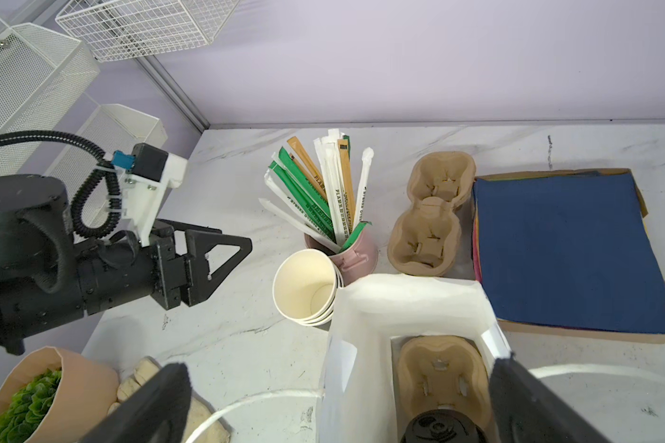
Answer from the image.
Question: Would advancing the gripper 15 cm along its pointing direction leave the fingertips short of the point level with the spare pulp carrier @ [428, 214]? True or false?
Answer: true

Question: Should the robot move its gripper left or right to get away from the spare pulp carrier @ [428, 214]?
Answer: left

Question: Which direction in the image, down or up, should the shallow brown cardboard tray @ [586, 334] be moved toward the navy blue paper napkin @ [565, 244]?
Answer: up

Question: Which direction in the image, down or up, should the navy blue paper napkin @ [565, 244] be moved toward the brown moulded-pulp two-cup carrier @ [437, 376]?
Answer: down

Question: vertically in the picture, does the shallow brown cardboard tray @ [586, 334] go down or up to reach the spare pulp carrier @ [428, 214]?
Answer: up

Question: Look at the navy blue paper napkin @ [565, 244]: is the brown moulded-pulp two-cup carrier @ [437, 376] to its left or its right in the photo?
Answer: left

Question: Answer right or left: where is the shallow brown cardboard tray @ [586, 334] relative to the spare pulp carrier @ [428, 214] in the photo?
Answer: right

